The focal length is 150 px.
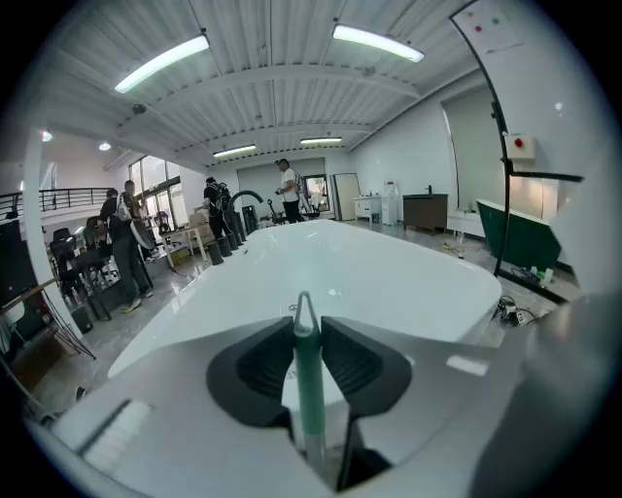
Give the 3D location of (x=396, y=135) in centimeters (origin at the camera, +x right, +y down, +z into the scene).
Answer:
(208.0, -272.7, 267.2)

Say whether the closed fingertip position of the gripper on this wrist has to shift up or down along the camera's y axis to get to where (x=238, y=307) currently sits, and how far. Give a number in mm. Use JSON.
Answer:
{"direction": "down", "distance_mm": 53}

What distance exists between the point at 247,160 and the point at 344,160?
3.207 metres

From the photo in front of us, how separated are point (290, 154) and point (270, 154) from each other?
62.9 cm

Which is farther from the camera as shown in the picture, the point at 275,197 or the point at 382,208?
the point at 275,197

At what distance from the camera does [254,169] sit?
13.913 feet

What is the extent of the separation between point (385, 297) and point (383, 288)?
2.4cm

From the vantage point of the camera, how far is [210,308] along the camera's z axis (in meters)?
0.239

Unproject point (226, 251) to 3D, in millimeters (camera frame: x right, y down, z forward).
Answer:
(-335, 6, 556)

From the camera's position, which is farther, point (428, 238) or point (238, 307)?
point (428, 238)

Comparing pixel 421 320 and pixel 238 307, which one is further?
pixel 238 307

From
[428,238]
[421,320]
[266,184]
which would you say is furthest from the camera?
[266,184]

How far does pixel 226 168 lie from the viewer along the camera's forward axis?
4.079 metres

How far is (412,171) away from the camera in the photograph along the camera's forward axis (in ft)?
8.627

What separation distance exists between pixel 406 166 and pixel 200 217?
6.168 metres

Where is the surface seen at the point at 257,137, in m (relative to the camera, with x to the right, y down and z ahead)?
(-1.248, -2.719, 2.938)

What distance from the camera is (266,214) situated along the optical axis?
185.54 inches

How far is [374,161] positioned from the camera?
3645 mm

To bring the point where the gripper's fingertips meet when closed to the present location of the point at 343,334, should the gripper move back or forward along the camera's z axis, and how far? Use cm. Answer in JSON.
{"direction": "back", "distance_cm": 3.5}

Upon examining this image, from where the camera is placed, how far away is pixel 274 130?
2856 millimetres

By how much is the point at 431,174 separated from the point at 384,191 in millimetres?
1421

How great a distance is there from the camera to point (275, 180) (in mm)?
4408

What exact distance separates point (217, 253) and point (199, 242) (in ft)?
8.653

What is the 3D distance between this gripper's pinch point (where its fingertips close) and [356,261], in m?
0.306

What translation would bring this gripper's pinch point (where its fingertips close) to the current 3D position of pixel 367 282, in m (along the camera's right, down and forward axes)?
(0.101, 0.007, 0.146)

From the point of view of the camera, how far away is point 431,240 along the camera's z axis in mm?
1947

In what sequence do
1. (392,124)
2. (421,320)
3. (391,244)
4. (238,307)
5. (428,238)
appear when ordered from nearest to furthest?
(421,320), (238,307), (391,244), (428,238), (392,124)
